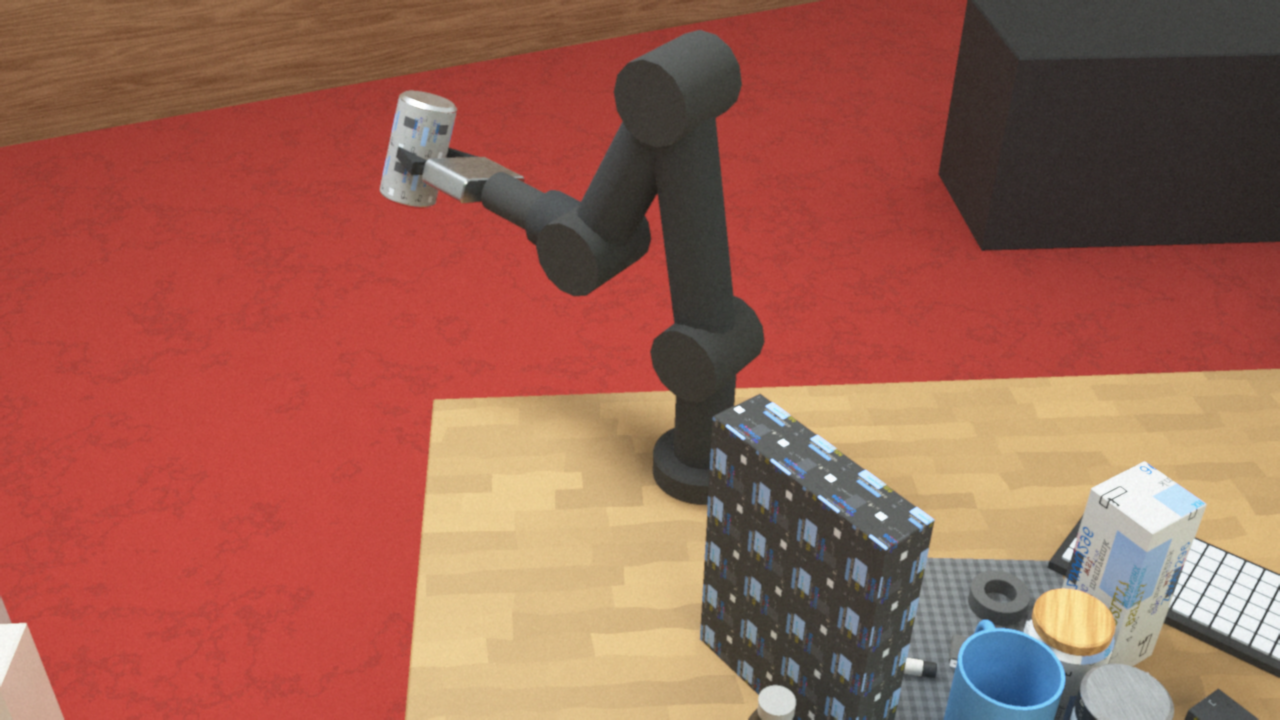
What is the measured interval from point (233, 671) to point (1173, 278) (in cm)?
224.7

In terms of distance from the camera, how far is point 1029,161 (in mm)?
2954

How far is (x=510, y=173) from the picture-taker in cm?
143.7

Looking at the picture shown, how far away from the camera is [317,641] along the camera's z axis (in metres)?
2.069

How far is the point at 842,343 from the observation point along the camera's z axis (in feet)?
9.086

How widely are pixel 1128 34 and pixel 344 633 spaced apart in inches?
85.27

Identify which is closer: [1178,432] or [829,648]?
[829,648]

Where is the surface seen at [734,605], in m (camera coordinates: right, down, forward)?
(0.086, 0.223, 1.158)

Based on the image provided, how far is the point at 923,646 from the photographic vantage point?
4.046 ft

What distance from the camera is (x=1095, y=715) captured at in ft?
3.402

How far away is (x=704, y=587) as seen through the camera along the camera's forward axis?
1.191 m

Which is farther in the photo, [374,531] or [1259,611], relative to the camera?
[374,531]

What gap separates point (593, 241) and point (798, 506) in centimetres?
39.5

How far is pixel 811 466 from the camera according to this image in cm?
102.2

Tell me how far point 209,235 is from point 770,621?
2.365m

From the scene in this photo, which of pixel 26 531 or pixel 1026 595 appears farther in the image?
pixel 26 531

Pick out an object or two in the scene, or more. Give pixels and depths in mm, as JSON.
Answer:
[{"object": "can", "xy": [421, 139], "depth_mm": 1434}, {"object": "mug", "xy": [1005, 677], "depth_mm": 1153}]

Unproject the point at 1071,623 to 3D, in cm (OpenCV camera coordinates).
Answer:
(38.0, 23.2, 112.4)
